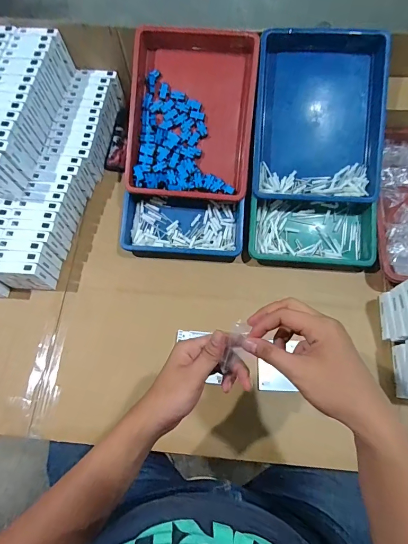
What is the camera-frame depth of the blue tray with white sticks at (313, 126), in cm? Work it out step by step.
Edge pixels: (321, 29), (321, 201)
True size parallel to the image plane ≈ 33.2 cm
Apparent size = 201 − 29 = 172 px
Focal length ≈ 330 px
Distance from the camera = focal length × true size / apparent size = 330 × 33.2 / 172 = 63.7 cm
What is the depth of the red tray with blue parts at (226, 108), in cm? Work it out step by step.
Edge pixels: (191, 29), (191, 199)
True size parallel to the image plane ≈ 33.4 cm
Apparent size = 199 − 29 = 170 px
Distance from the camera = focal length × true size / apparent size = 330 × 33.4 / 170 = 64.8 cm
